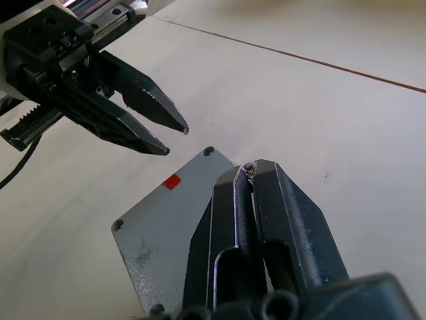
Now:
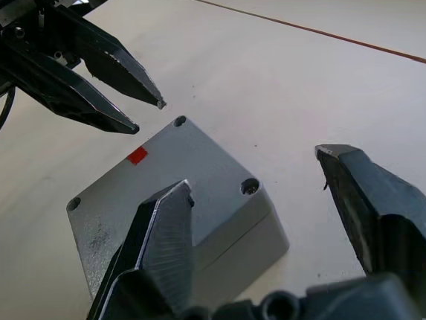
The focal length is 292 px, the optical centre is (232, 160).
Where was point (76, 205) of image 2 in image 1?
[118, 226]
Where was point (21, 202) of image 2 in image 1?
[59, 223]
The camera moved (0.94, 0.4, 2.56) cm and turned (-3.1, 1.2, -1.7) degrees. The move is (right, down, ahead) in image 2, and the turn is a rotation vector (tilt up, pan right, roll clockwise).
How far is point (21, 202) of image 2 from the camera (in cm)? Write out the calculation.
Match in image 1: (59, 223)
Lens distortion: small
With the camera's turn undone = (59, 223) rotated by (3.1, -1.2, 1.7) degrees = (51, 202)
Disparity in x = 51 - 21 = 30 px
Pixels from centre = 51 - 232 = -181 px
Depth = (focal length × move right - pixels from centre × move ahead) / disparity = (292 × 0.94 - (-181) × 2.56) / 30 = (274.48 - (-463.36)) / 30 = 737.84 / 30 = 24.6 cm
